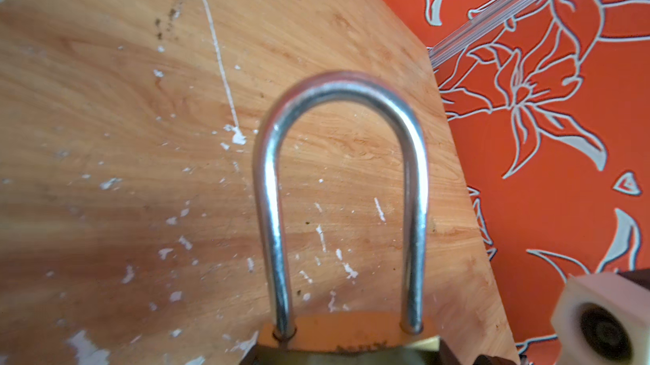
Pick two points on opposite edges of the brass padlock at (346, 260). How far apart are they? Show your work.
Real span ≈ 4.5 cm
Opposite edges: (264, 262), (424, 259)
Span in the image = √((424 - 264)² + (262 - 259)²) = 160 px
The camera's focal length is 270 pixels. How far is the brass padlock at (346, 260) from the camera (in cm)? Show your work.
Distance = focal length × real span / span in the image = 270 × 4.5 / 160 = 7.6 cm
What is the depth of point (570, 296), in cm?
11.3
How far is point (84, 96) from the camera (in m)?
0.139
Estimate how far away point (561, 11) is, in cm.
57.5
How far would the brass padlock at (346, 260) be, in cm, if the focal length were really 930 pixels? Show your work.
Distance = focal length × real span / span in the image = 930 × 4.5 / 160 = 26.2 cm
